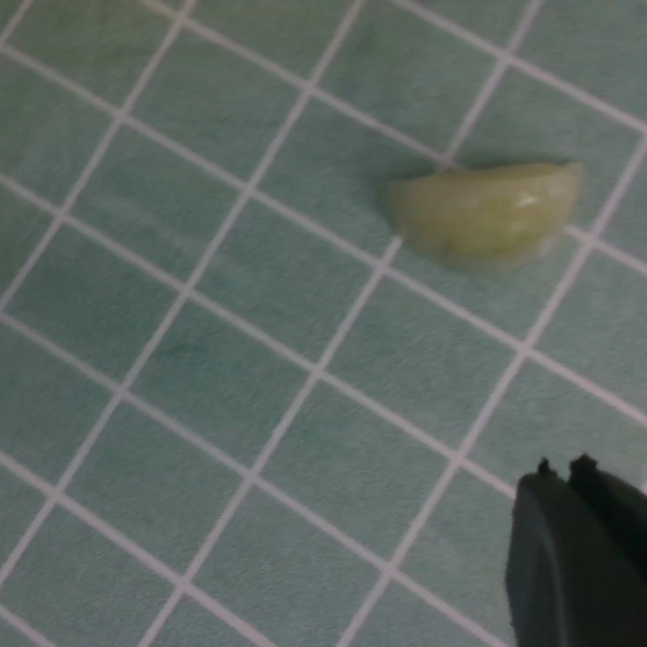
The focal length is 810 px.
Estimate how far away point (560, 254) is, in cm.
25.2
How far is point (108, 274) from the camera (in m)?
0.27
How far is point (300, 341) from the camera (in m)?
0.26
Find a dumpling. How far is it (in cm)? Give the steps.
Position in the image: (484, 210)
Edge pixels: (391, 228), (575, 209)
Size in pixels = √((575 − 391)² + (228 − 209)²) = 185 px
True size ≈ 5.3 cm
Depth = focal length × true size ÷ size in pixels = 810 × 5.3 ÷ 185 = 23.2 cm
